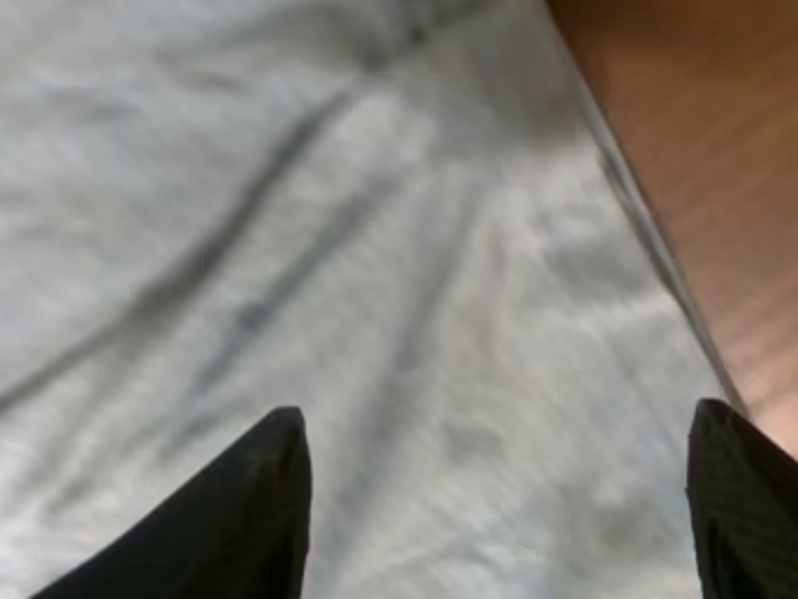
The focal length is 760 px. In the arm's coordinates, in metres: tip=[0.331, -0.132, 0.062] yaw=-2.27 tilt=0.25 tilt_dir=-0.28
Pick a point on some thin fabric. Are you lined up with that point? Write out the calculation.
Thin fabric: pixel (184, 189)
Spot straight below the gripper: (530, 280)
Gap right in the image ≈ -0.080 m
Gap up in the image ≈ 0.019 m
Image right, in the arm's axes = (cos(yaw), sin(yaw)) = (cos(-2.27), sin(-2.27)) = (-0.644, -0.765)
Image up, in the arm's axes = (-sin(yaw), cos(yaw)) = (0.765, -0.644)
Move = gap right × image right + gap up × image up = -0.080 × (-0.644, -0.765) + 0.019 × (0.765, -0.644) = (0.066, 0.049) m
Target = tip + move = (0.331, -0.132) + (0.066, 0.049) = (0.397, -0.083) m
Distance to move = √(0.066² + 0.049²) = 0.082 m
Lined up (within 0.02 m)? 0.082 ≥ 0.02, so no
